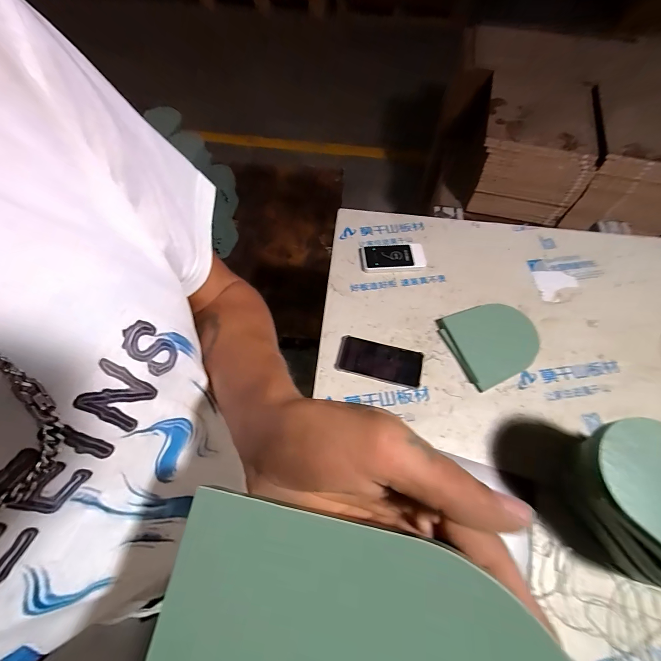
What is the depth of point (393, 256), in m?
0.742
